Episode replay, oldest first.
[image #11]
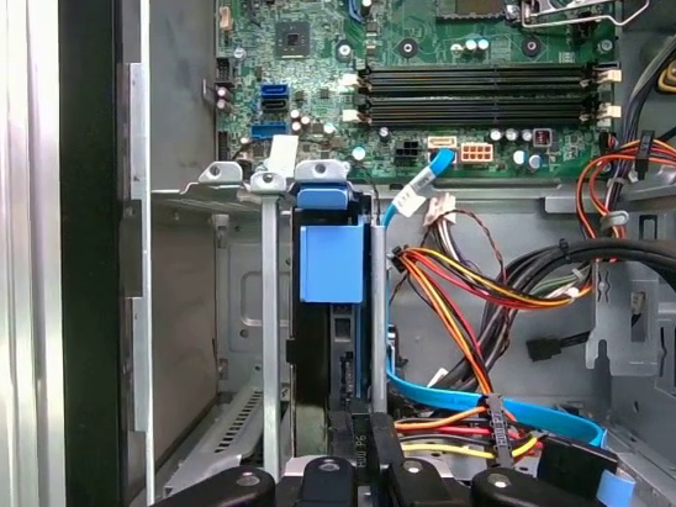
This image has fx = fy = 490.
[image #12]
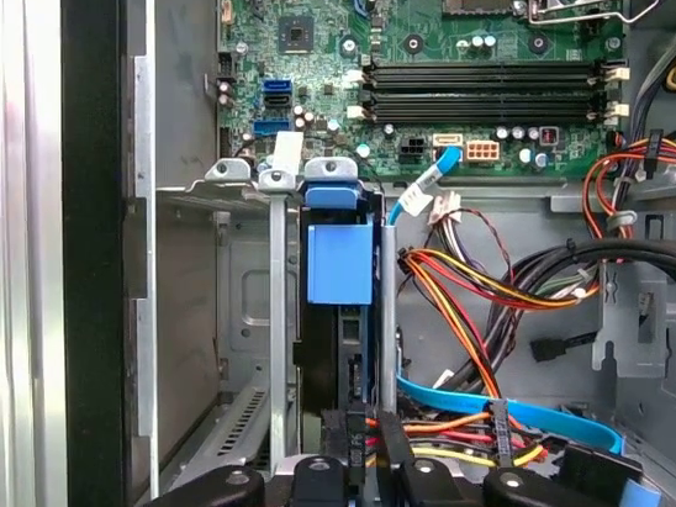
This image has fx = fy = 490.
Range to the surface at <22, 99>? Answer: 0.322 m.
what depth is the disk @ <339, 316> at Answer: 0.166 m.
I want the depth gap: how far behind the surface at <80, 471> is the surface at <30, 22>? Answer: 0.169 m.
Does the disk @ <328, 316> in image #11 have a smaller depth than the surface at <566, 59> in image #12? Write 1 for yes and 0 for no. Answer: 1
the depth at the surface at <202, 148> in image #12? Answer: 0.282 m.
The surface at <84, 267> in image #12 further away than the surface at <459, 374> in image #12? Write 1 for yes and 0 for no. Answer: 0
